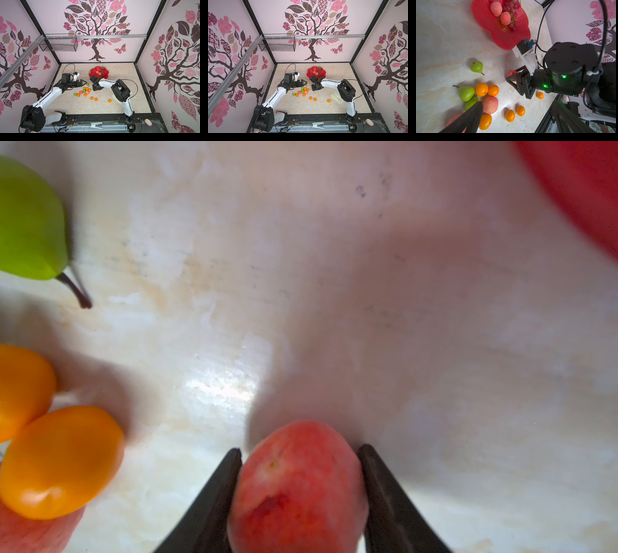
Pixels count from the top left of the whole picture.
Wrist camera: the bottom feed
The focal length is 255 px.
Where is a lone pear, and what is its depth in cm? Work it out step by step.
Position in the image: (6, 217)
Endpoints: (3, 270), (41, 177)
Size in pixels = √((41 - 3)² + (270 - 177)²) = 100 px
Physical size ≈ 2.9 cm
Depth = focal length × physical size / size in pixels = 255 × 2.9 / 100 = 7.4 cm
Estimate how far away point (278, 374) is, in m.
0.094
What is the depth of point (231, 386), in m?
0.097
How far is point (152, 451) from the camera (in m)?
0.108
